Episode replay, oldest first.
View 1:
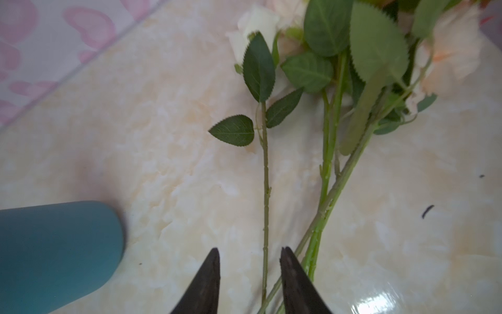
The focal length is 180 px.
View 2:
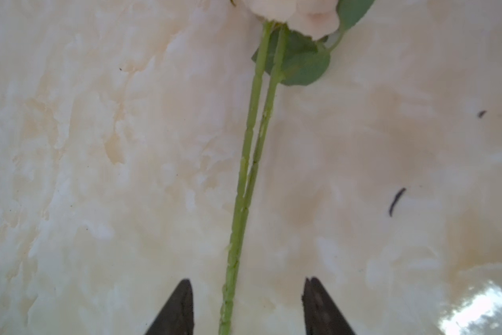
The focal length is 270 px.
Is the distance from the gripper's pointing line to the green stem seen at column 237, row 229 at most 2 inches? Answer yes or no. Yes.
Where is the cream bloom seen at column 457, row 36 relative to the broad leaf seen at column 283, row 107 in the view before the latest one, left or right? right
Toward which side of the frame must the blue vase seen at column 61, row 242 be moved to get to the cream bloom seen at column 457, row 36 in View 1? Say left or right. right
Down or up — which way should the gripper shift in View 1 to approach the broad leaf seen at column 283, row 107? up
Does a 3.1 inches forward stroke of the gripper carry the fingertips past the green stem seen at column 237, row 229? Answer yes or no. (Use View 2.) Yes.
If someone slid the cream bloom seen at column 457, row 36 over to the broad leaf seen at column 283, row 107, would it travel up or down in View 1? down
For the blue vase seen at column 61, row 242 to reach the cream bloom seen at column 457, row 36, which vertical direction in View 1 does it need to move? up
